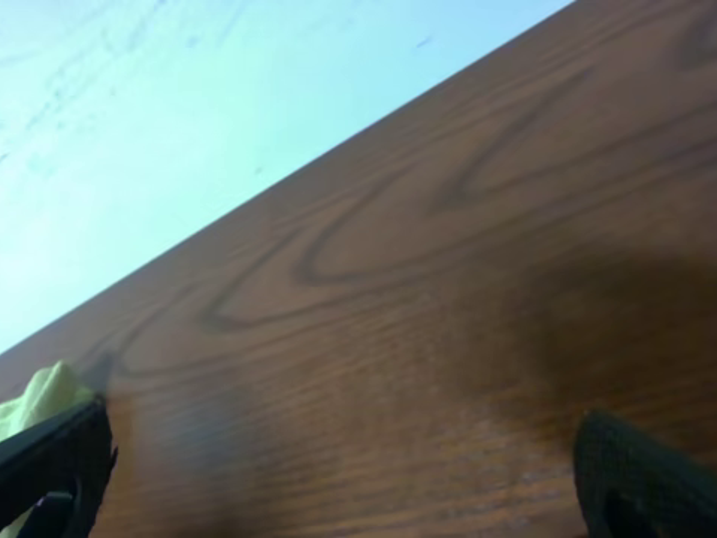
Question: How far must I push the gripper forward so the fingertips line up with the cloth seen at (54,393) (centimetres)? A rough figure will do.
Answer: 22 cm.

Question: Figure out whether the cloth seen at (54,393) lies left or right of the hand.
Answer: Left.

